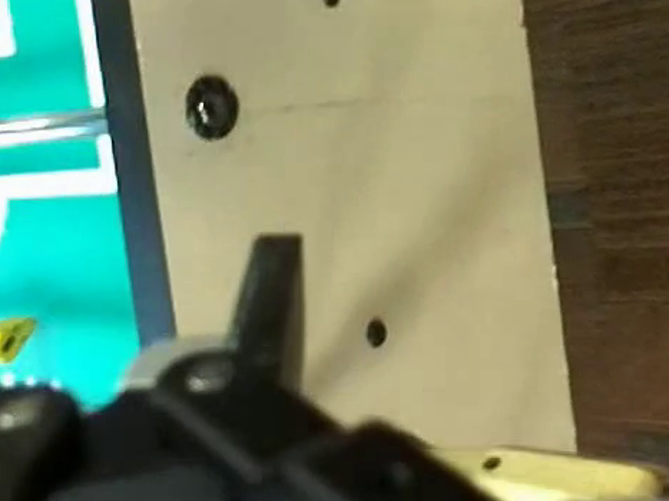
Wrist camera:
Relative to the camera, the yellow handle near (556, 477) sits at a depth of 35.2 centimetres.
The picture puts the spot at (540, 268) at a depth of 63.0 centimetres.
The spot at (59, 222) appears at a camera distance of 64.4 centimetres.
